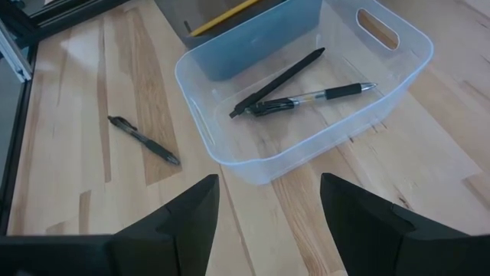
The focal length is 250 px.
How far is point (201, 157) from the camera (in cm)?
28.4
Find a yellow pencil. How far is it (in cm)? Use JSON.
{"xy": [227, 14], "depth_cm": 38.7}
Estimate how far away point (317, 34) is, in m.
0.331
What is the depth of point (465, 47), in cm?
27.4
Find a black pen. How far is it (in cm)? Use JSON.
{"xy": [257, 96], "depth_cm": 29.4}
